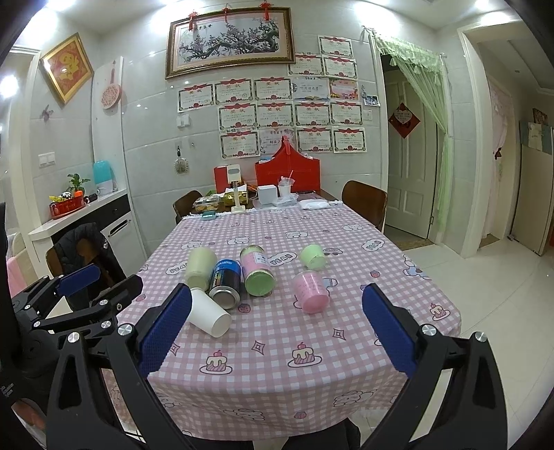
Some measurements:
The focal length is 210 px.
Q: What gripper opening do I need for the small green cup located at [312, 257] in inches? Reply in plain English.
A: Somewhere near 2 inches.
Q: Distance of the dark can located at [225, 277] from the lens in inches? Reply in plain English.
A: It's about 17 inches away.
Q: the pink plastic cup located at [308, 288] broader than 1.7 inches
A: yes
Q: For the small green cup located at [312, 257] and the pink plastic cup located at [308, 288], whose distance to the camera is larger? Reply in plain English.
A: It would be the small green cup.
